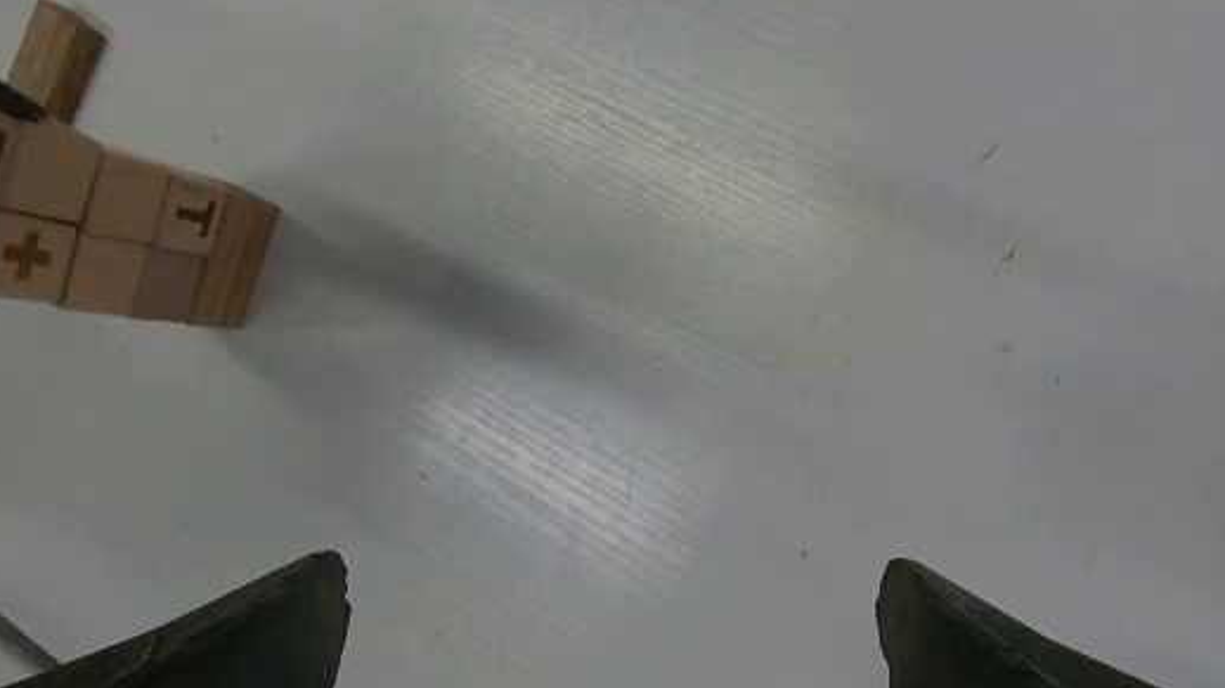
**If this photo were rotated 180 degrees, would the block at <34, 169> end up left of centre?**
no

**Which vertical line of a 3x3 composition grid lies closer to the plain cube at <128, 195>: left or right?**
left

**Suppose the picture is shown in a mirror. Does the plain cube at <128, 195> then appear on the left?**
no

